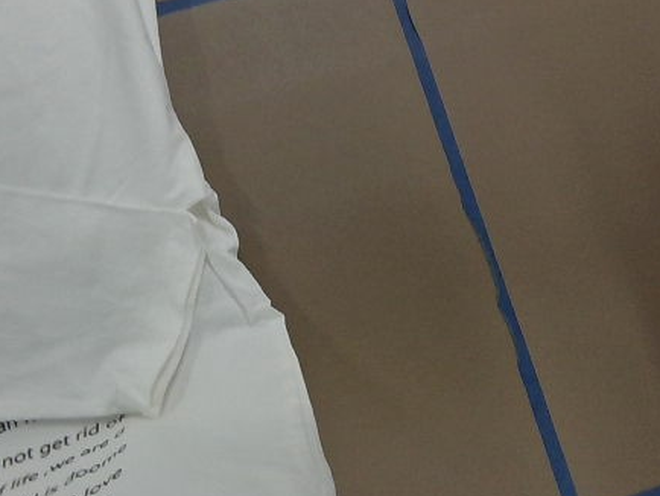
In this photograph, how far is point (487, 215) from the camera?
0.468 m

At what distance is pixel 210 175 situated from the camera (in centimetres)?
45.5

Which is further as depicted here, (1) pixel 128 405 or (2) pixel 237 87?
(2) pixel 237 87

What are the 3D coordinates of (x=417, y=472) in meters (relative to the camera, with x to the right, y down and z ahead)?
(0.054, 0.138, 0.435)

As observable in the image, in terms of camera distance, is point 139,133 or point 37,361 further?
point 139,133

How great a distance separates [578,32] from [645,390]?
243 mm

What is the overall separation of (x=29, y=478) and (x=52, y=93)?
0.243 metres

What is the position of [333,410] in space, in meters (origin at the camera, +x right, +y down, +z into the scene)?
(0.002, 0.101, 0.437)

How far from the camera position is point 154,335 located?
427 mm

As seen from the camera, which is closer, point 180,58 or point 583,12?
point 180,58

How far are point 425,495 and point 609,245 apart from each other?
201 millimetres

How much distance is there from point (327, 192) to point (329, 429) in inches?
5.96

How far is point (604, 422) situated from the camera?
45.1 cm

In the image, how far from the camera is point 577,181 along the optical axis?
1.567ft

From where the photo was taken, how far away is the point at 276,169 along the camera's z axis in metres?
0.461

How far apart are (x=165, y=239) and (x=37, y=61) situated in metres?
0.149

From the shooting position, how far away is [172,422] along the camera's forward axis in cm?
41.0

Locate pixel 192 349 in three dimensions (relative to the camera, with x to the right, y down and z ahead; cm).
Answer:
(-8.5, 6.2, 42.8)

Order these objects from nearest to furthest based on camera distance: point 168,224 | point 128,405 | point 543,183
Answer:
point 128,405 → point 168,224 → point 543,183

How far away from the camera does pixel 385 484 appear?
0.432 m

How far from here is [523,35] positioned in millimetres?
493

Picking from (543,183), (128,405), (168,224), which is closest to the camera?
(128,405)

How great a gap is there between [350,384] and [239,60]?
0.742 feet
